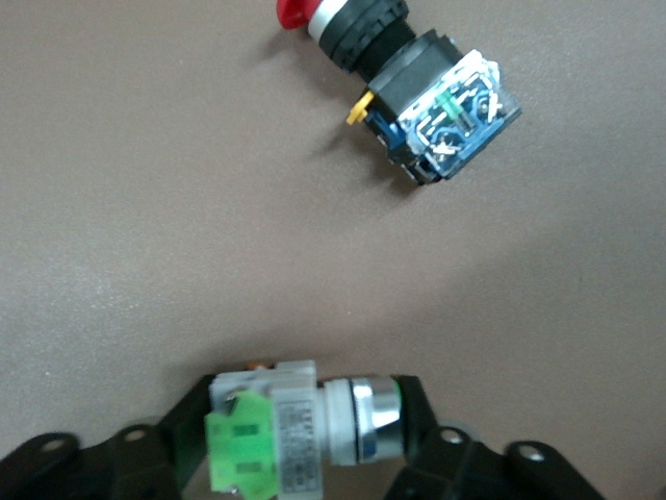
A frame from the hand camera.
the camera and the surface at (50, 282) more than 9 cm apart? yes
Give an estimate of the distance between the surface at (163, 110) and the surface at (250, 396). I need it in cm. 10.2
How far is the surface at (120, 209) from me, looking through this camera? I need it in cm. 14.2
How far off is the surface at (250, 396) from whoever took this picture? I need it in cm. 12.2
Now determine: the surface at (147, 447) or the surface at (98, 29), which is farther from the camera? surface at (98, 29)
Depth estimate for the surface at (328, 25), please. I need it in cm. 11.9
How far from the camera would you say the surface at (163, 110) is? I need it in cm. 14.2
